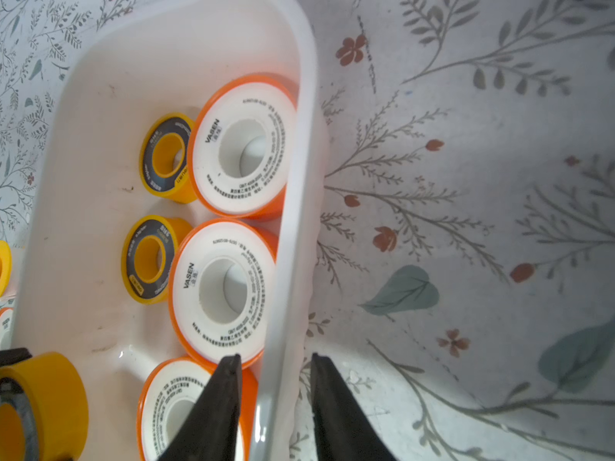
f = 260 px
Query: i need the depth for the yellow spool at (32, 399)
(Unit: meters)
Result: 0.111
Query: how much do i slide the jaws over and up or down so they're lined up on the yellow spool at (32, 399)
(Unit: meters) Use signs: + is right and down.
Result: -0.105, 0.025
